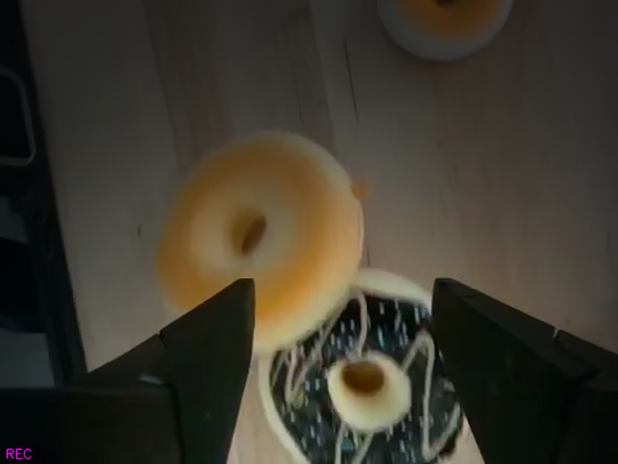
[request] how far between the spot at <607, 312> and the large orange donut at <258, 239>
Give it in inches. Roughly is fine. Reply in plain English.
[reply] They're about 5 in apart.
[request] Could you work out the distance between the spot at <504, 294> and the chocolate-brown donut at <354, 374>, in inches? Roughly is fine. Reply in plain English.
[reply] Somewhere around 3 in.
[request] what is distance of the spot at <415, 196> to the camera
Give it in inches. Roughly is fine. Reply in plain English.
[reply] The camera is 7 in from the spot at <415, 196>.
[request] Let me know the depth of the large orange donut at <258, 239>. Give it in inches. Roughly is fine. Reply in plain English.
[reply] 6 in from the camera.
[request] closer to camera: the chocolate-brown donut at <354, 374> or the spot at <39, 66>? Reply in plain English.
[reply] I'd say the chocolate-brown donut at <354, 374>.
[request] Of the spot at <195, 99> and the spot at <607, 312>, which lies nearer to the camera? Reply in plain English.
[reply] The spot at <607, 312>, I think.
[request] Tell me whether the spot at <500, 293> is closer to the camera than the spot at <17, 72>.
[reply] Yes
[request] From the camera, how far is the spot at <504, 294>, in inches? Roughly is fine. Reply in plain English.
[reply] That's 7 in.
